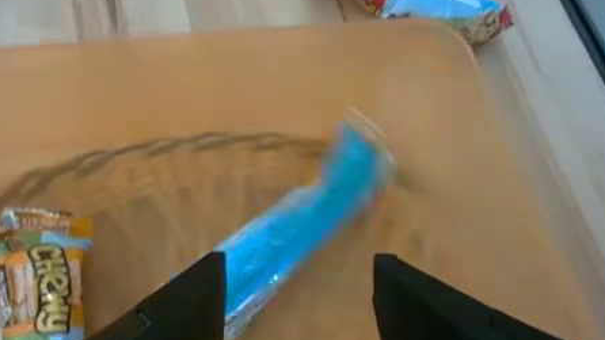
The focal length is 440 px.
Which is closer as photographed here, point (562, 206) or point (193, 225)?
point (193, 225)

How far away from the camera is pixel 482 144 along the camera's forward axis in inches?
7.73

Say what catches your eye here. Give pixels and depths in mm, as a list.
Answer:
- tan wrapped bar (33, 279): 144 mm
- light blue granola bar (300, 235): 177 mm

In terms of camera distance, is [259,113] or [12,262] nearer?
[12,262]

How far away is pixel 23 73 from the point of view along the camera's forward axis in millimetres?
145

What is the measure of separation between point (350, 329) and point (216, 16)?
0.179m

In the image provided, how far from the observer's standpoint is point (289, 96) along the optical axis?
0.214 meters

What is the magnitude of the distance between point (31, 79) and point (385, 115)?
0.525 feet

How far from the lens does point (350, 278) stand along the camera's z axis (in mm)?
209

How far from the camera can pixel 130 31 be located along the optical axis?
8.89 inches

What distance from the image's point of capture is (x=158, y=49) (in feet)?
0.513

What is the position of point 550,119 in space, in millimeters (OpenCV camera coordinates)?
(155, -31, 294)

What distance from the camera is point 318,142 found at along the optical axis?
0.228 metres

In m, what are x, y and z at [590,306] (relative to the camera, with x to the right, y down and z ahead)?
(0.156, 0.075, 0.249)

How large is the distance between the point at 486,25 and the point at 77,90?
0.760ft

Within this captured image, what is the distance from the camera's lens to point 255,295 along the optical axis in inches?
6.59

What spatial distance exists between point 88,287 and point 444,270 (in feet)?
0.545

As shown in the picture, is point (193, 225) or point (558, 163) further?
point (558, 163)
